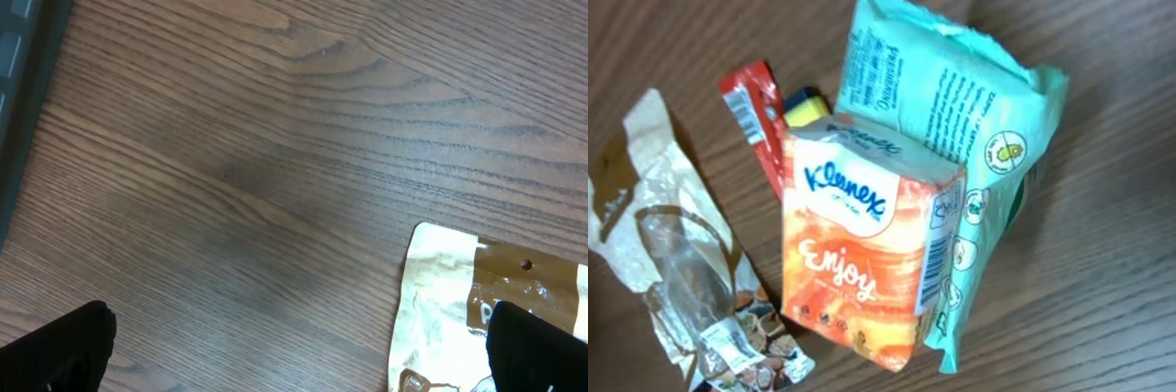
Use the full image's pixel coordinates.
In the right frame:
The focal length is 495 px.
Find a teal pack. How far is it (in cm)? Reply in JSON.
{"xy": [948, 95], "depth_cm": 14.3}
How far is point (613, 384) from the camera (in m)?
0.491
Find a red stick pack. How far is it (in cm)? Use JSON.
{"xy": [751, 104], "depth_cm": 29.3}
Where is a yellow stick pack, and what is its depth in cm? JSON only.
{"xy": [806, 104], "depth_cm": 27.6}
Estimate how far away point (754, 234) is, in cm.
34.5
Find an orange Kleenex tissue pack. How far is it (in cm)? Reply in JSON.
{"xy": [869, 240], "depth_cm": 15.4}
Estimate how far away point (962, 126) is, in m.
0.144
